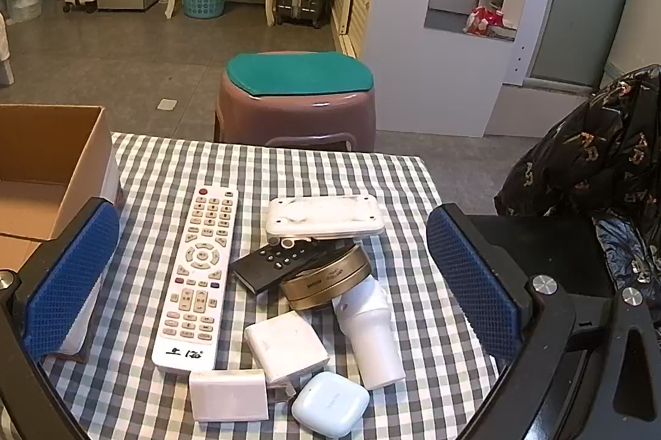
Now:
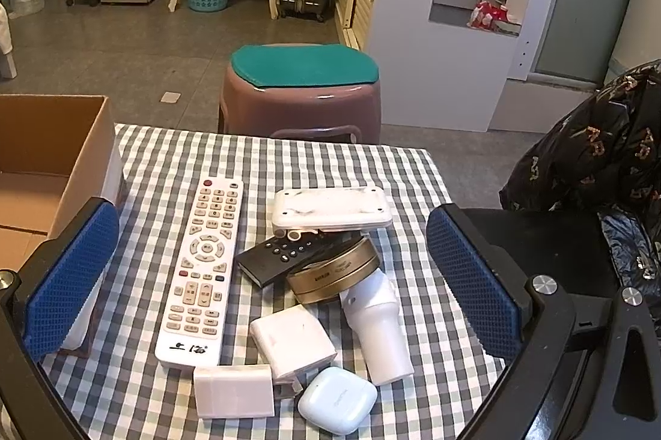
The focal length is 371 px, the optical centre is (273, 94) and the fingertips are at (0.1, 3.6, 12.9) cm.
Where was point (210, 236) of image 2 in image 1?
[205, 244]
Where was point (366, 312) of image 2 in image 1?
[357, 318]
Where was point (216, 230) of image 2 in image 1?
[211, 238]
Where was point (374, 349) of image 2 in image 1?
[366, 354]
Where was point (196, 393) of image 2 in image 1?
[192, 397]
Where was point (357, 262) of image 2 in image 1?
[349, 269]
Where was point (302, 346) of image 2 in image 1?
[295, 351]
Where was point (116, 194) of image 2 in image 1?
[114, 199]
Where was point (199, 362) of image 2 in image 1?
[194, 366]
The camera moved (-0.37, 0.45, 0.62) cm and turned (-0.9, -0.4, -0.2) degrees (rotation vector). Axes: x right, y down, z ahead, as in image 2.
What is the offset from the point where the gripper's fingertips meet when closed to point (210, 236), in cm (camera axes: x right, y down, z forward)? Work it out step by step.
Same point in image 1: (205, 244)
Lens distortion: small
With the camera's turn undone = (205, 244) rotated by (0.9, 0.4, 0.2) degrees = (208, 237)
Disparity in x = 208 - 210 = -2 px, too small to triangulate
Depth ≈ 32.4 cm
Right of the camera ≈ -5.9 cm
Down from the camera ≈ 13.2 cm
From the fingertips = (right, down, depth) - fingertips = (-5.9, 13.2, 32.4) - (0.1, 3.6, 12.9) = (-6.0, 9.6, 19.5) cm
If I closed now, would that point be between the fingertips? no
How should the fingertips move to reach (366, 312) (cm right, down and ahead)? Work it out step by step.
Same point in image 1: (357, 318)
Lens distortion: too large to triangulate
Depth ≈ 24.2 cm
Right of the camera ≈ 7.1 cm
Down from the camera ≈ 16.7 cm
From the fingertips = (right, down, depth) - fingertips = (7.1, 16.7, 24.2) - (0.1, 3.6, 12.9) = (7.0, 13.1, 11.3) cm
If I closed now, would that point be between the fingertips? no
